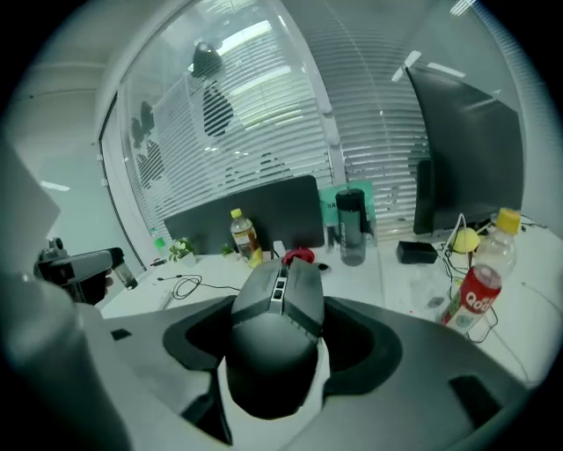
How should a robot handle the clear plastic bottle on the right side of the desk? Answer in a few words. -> Grip gently and keep it upright.
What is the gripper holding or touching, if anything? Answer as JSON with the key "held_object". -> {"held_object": "computer mouse"}
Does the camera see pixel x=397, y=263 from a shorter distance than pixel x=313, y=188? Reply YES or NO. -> YES.
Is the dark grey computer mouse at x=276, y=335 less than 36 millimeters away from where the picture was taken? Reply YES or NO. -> NO.
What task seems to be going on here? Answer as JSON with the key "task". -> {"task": "picking up or placing an item at a desk"}
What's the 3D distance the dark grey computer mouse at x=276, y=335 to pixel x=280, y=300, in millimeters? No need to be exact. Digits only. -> 23
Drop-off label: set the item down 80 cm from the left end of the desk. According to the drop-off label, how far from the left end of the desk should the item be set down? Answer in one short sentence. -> The item should be set down 80 cm from the left end of the desk.
